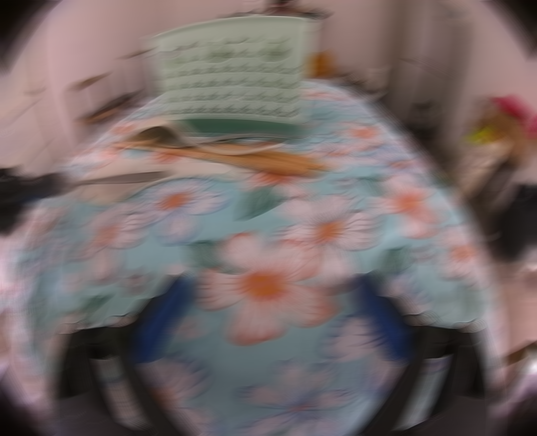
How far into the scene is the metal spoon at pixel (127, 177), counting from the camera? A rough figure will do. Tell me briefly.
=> That's 16 centimeters.
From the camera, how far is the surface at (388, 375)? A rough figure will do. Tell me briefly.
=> 7 centimeters or so.
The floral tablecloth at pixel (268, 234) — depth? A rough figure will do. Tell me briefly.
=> 12 centimeters, roughly.
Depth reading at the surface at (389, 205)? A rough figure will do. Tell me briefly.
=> I'd estimate 14 centimeters.
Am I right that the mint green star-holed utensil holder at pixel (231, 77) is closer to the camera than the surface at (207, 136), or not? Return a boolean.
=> true
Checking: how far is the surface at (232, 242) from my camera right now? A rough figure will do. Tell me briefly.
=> Somewhere near 12 centimeters.
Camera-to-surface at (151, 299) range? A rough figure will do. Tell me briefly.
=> Around 7 centimeters.
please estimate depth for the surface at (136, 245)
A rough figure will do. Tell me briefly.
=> It's about 11 centimeters away.
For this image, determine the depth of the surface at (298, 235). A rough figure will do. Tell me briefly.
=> That's 12 centimeters.
